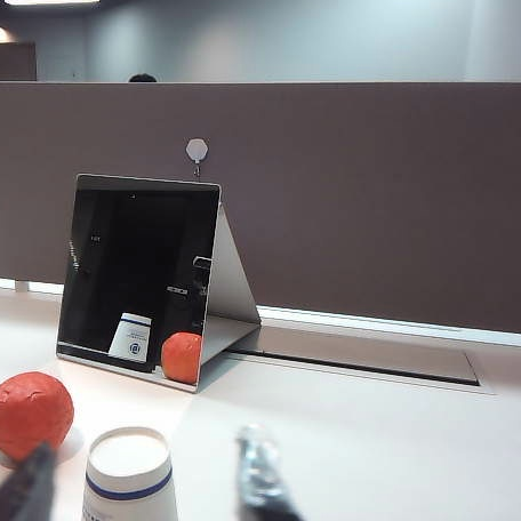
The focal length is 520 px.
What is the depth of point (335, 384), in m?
0.598
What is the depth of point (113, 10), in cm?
426.9
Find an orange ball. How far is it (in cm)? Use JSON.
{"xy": [27, 411], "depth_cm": 43.3}
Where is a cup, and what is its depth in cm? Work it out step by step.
Pixel: (129, 486)
Endpoints: (86, 474), (171, 474)
Size in pixels = 171 − 86 = 85 px
Actual size ≈ 5.3 cm
Depth = focal length × actual size ÷ size in pixels = 520 × 5.3 ÷ 85 = 32.4 cm
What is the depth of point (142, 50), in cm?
423.7
